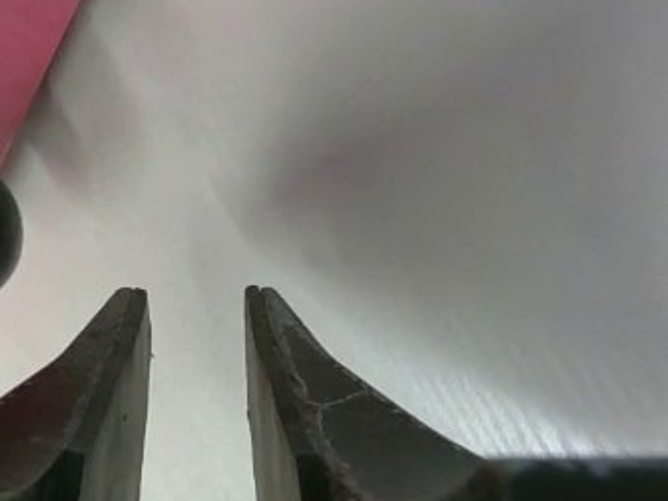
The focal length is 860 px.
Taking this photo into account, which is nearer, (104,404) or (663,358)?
(104,404)

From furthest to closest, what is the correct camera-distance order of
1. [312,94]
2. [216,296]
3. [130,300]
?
[216,296] → [312,94] → [130,300]

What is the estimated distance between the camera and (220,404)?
0.181 meters

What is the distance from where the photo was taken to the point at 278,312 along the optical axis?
0.128 meters

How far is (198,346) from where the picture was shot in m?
0.180

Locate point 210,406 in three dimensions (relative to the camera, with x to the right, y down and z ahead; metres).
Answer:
(-0.027, 0.033, 0.183)

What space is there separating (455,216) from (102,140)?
78mm

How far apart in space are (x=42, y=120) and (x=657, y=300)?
0.417 feet

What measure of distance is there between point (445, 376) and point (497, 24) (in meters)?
0.060

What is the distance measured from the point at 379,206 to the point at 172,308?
0.180ft

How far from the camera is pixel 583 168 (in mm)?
135

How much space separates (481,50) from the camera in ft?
0.448

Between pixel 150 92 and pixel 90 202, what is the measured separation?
0.103ft

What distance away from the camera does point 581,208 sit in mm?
137

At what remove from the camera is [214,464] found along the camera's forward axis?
0.613 feet

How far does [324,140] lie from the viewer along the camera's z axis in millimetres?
154

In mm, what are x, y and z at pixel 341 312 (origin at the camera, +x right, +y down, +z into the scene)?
(1, 11, 161)

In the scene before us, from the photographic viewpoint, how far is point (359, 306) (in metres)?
0.159

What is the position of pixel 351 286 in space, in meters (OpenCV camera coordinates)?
(0.003, 0.006, 0.159)

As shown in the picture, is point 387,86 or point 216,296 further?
point 216,296

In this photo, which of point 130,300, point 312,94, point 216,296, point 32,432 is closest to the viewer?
point 32,432

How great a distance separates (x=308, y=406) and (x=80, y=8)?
11.5 centimetres

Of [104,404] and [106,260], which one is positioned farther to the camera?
[106,260]
